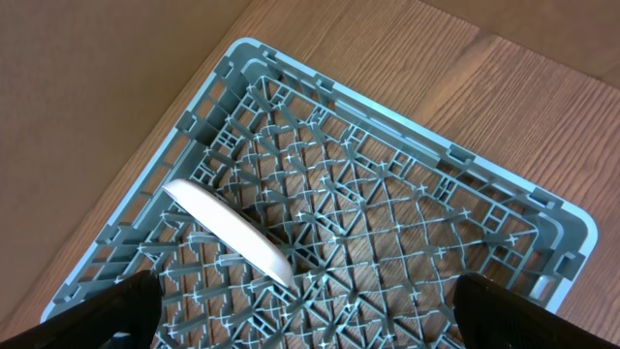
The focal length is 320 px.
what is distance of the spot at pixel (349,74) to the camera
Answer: ~50.7 cm
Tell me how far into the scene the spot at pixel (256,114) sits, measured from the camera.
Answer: ~50.9 cm
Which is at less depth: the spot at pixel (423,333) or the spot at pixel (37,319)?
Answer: the spot at pixel (423,333)
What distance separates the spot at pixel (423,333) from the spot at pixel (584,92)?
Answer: ~39.3 cm
